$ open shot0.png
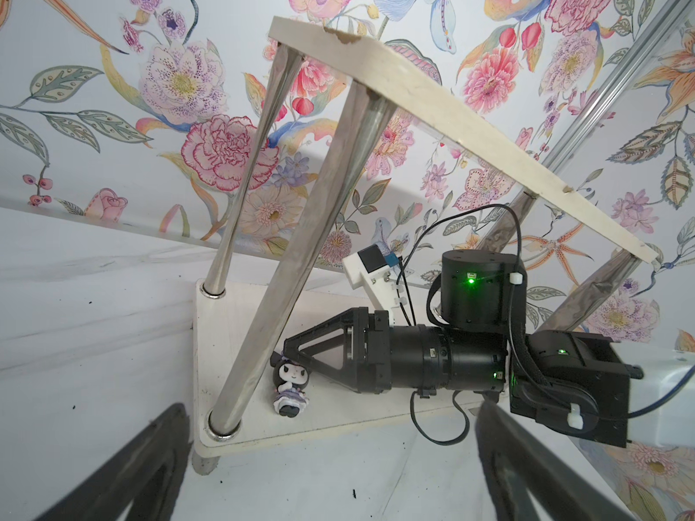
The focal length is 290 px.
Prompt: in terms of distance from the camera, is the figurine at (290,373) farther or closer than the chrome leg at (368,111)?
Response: Farther

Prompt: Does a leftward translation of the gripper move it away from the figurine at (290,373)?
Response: No

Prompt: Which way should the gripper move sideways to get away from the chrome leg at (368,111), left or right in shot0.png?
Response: Left

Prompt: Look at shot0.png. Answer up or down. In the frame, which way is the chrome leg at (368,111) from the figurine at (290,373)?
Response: Up

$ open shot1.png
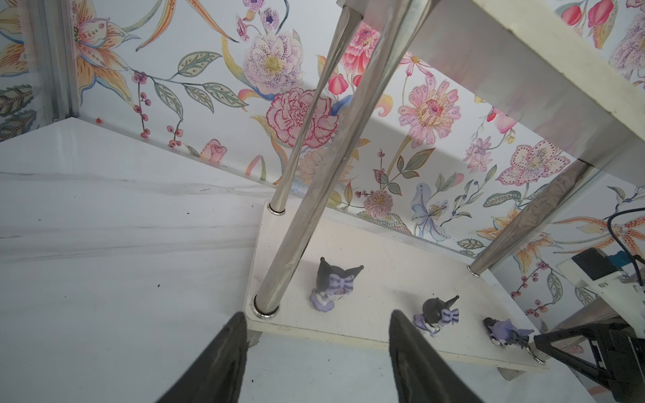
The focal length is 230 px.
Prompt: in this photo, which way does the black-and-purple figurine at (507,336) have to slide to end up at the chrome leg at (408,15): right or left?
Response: Left

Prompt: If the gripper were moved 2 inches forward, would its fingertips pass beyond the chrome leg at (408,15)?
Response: No

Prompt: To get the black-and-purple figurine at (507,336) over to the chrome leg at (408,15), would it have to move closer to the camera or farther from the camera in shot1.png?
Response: Closer

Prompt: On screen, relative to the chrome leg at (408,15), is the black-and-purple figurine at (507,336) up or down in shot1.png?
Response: Down

